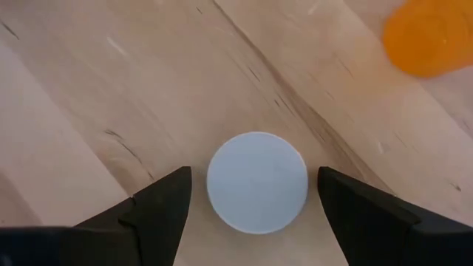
[request] Please tell me the depth of the loose white cap near column 256, row 182 as seen from the camera. (in centimeters)
[reply] 10
